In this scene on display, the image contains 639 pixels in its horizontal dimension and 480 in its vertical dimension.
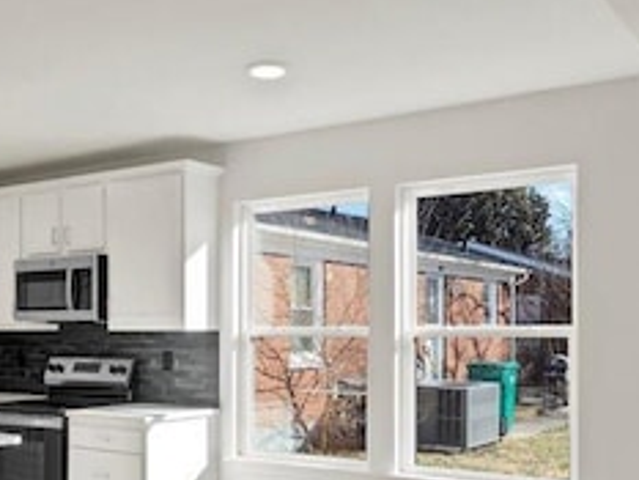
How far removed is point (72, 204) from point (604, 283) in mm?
2962

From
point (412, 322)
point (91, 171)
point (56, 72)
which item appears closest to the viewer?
point (56, 72)

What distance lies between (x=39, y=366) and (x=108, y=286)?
1.26 metres

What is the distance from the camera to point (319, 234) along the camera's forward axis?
189 inches

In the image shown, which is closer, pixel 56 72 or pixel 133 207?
pixel 56 72

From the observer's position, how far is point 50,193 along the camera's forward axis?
5.29m

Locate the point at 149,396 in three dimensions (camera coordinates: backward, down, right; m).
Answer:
(-5.28, 0.95, -1.04)

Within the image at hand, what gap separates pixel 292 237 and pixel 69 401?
5.90 ft

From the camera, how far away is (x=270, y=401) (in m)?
4.87

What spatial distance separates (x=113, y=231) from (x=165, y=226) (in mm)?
386

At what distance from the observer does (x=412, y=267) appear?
4520 mm

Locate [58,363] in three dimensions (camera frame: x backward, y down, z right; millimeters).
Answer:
(-5522, 789, -1674)

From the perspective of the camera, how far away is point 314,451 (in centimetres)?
471

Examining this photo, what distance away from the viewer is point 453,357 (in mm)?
4375

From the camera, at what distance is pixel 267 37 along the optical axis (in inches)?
130

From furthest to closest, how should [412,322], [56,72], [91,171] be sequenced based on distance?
[91,171] > [412,322] > [56,72]

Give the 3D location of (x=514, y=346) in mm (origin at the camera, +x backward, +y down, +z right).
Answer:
(-4219, 506, 883)

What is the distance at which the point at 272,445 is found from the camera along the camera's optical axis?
15.9 feet

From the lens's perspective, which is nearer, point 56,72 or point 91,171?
point 56,72

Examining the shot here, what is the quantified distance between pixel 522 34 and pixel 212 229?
2.17 metres

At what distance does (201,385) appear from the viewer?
5.05 metres

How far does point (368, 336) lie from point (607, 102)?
4.97 feet

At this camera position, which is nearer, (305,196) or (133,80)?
(133,80)
